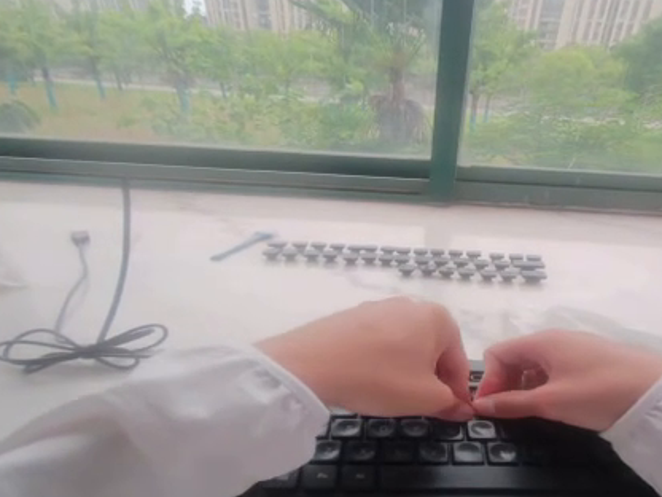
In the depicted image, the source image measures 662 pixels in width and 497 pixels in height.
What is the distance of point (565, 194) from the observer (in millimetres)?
771

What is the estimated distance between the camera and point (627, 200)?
748 mm

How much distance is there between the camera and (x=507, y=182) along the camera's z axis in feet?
2.55

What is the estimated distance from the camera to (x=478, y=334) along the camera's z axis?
38.7 cm

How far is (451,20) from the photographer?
0.66 metres

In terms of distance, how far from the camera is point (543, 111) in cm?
579.4

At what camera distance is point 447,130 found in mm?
706

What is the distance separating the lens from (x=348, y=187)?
33.02 inches

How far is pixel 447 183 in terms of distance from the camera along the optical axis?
77.2 cm
